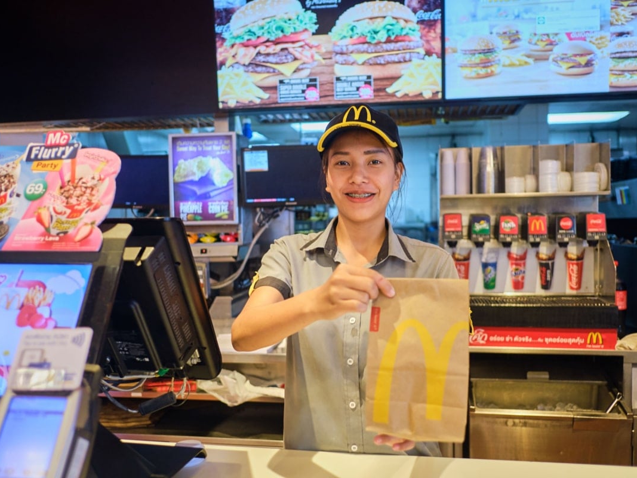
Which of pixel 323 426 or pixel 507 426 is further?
pixel 507 426

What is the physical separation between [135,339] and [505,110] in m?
3.15

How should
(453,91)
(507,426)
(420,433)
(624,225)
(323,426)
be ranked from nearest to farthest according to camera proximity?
(420,433) → (323,426) → (507,426) → (453,91) → (624,225)

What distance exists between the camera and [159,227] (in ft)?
3.03

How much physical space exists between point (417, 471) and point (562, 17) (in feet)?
9.63

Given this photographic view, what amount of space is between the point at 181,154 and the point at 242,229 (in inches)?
26.6

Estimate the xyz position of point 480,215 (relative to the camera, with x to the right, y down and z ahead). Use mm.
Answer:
(989, -141, 2858)

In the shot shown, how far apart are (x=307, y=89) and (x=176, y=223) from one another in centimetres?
244

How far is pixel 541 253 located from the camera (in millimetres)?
2825

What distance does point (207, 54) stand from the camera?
325cm

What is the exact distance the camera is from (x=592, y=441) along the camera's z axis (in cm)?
243

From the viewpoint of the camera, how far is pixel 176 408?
9.01 feet

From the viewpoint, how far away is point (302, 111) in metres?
3.28

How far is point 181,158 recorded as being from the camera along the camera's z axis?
10.7ft

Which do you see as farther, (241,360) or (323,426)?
(241,360)

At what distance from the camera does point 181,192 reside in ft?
10.8

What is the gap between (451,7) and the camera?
297cm

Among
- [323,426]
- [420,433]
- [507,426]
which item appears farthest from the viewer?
[507,426]

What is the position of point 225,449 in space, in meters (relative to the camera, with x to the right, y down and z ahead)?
(-0.22, 0.51, 1.13)

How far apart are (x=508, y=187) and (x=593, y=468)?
2.11 meters

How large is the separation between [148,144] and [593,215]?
719 centimetres

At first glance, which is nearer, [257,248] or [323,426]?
[323,426]

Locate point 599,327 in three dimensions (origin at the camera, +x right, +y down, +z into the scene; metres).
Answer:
(1.53, 0.48, 2.54)
